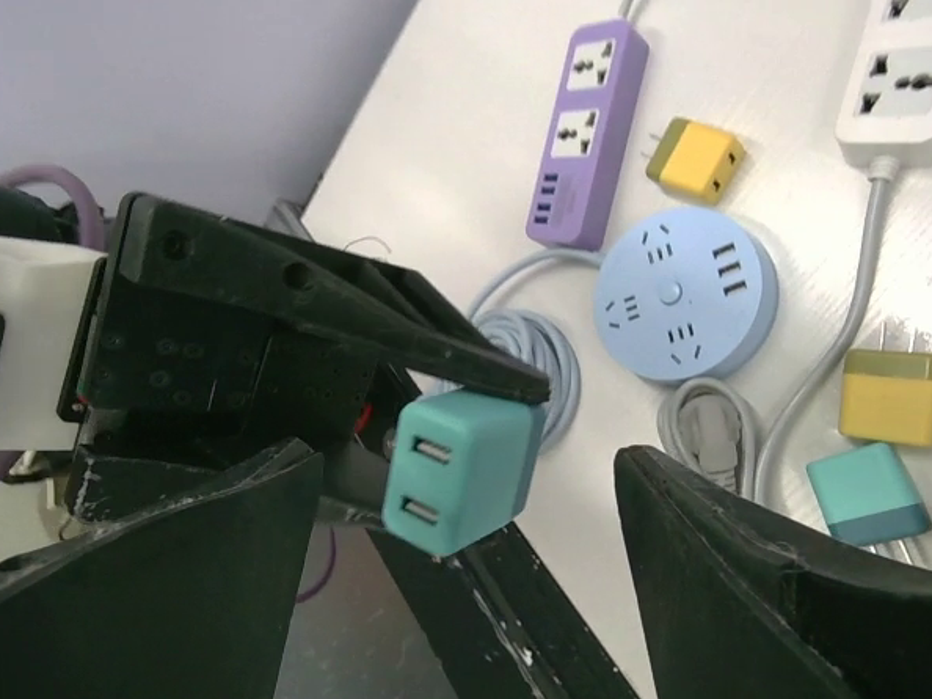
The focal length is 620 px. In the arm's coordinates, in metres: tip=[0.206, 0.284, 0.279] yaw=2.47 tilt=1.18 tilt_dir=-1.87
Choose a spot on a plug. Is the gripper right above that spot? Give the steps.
Plug: pixel (457, 472)
Going straight down, the gripper lands at: (782, 468)
Gap right in the picture ≈ -0.011 m
Gap up in the picture ≈ -0.005 m
Picture right, in the arm's axes = (cos(yaw), sin(yaw)) = (cos(2.47), sin(2.47)) = (-0.783, 0.622)
Picture up, in the arm's axes = (-sin(yaw), cos(yaw)) = (-0.622, -0.783)
Move = gap right × picture right + gap up × picture up = -0.011 × (-0.783, 0.622) + (-0.005) × (-0.622, -0.783) = (0.012, -0.003) m
Target = tip + move = (0.206, 0.284) + (0.012, -0.003) = (0.218, 0.281) m
Length of the move = √(0.012² + (-0.003)²) = 0.012 m
Lined up (within 0.02 m)? 0.012 < 0.02, so yes
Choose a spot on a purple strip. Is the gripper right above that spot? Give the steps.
Purple strip: pixel (587, 126)
Going straight down, the gripper lands at: (782, 468)
Gap right in the picture ≈ -0.100 m
Gap up in the picture ≈ 0.235 m
Picture right, in the arm's axes = (cos(yaw), sin(yaw)) = (cos(2.47), sin(2.47)) = (-0.783, 0.622)
Picture up, in the arm's axes = (-sin(yaw), cos(yaw)) = (-0.622, -0.783)
Move = gap right × picture right + gap up × picture up = -0.100 × (-0.783, 0.622) + 0.235 × (-0.622, -0.783) = (-0.068, -0.246) m
Target = tip + move = (0.206, 0.284) + (-0.068, -0.246) = (0.138, 0.038) m
Length of the move = √((-0.068)² + (-0.246)²) = 0.255 m
Lined up (within 0.02 m)? 0.255 ≥ 0.02, so no
